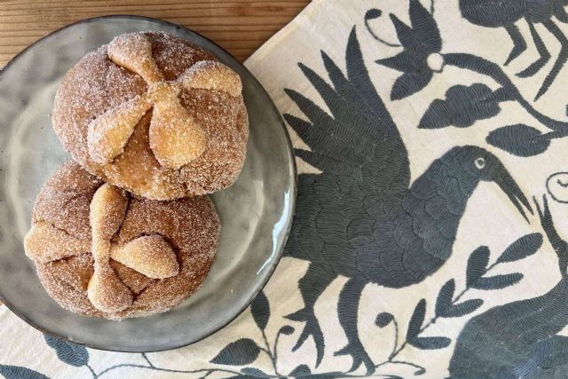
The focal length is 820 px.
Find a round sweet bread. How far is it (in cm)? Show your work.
Location: (118, 246)
Endpoints: (29, 232), (212, 260)
Apparent span = sqrt((212 - 29)**2 + (260 - 232)**2) = 185 px
True span ~ 11.1 cm
Distance = focal length * true span / apparent span = 820 * 11.1 / 185 = 49.2 cm
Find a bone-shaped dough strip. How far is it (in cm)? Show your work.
Location: (125, 254)
Endpoints: (24, 240), (177, 261)
Apparent span = sqrt((177 - 24)**2 + (261 - 240)**2) = 154 px
True span ~ 9.2 cm
Distance = focal length * true span / apparent span = 820 * 9.2 / 154 = 49.0 cm
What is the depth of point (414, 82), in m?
0.563
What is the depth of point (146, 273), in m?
0.485
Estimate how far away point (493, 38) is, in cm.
56.4
